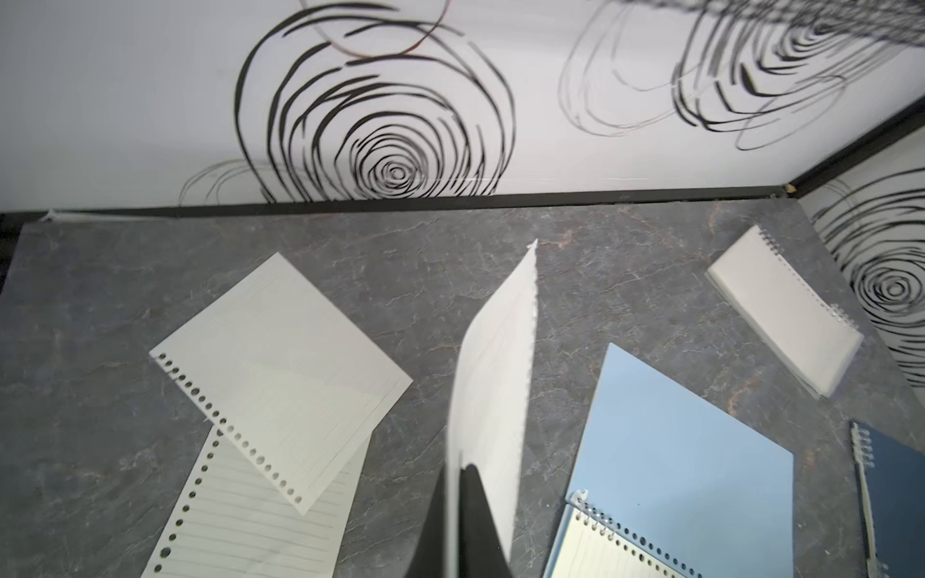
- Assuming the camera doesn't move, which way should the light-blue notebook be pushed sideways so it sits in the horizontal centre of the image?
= left
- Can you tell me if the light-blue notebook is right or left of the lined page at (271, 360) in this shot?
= right
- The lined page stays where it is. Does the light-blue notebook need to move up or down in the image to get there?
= up
